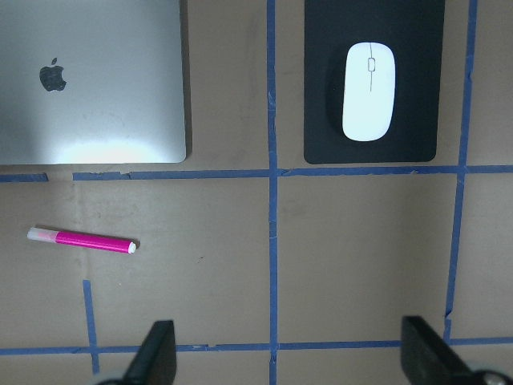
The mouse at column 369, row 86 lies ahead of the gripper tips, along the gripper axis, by 0.280m.
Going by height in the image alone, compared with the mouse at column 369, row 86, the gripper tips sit lower.
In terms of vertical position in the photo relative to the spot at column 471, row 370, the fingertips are further up.
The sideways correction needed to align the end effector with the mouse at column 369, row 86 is 0.115m to the right.
